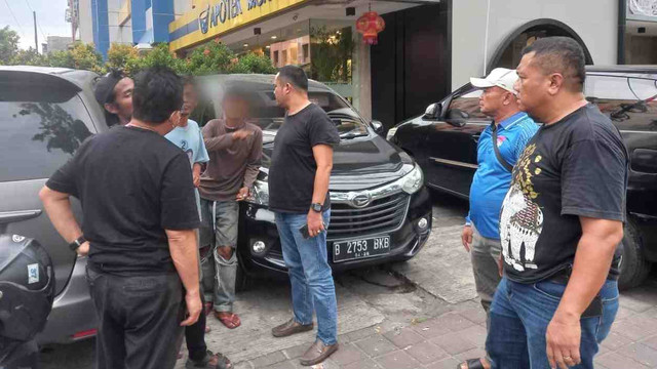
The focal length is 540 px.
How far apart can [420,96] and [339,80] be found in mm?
1673

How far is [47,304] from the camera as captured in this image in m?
2.14

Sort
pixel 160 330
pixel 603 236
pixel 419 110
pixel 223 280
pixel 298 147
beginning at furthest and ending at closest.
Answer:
pixel 419 110
pixel 223 280
pixel 298 147
pixel 160 330
pixel 603 236

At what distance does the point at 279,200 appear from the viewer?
124 inches

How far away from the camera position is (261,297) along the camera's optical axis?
4188 millimetres

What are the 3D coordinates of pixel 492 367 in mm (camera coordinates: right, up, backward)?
(705, -789, -2305)

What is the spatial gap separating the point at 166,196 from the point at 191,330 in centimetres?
123

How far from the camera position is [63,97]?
9.27 feet

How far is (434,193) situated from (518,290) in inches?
202

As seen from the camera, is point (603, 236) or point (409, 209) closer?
point (603, 236)

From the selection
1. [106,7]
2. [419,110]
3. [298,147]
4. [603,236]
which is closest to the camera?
[603,236]

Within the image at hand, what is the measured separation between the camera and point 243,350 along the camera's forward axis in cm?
338

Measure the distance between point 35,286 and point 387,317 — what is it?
2.41 m

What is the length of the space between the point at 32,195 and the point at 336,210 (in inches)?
76.5

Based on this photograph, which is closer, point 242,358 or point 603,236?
point 603,236

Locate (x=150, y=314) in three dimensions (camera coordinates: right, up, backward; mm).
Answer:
(-692, -504, -2080)

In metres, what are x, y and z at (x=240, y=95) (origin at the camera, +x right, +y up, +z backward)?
(-0.66, 0.67, -4.04)

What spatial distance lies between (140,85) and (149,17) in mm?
18884

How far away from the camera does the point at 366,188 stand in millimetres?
3910

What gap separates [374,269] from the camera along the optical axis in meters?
4.70

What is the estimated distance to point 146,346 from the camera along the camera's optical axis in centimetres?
210

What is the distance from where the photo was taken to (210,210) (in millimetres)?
3674

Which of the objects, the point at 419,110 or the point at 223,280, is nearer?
the point at 223,280
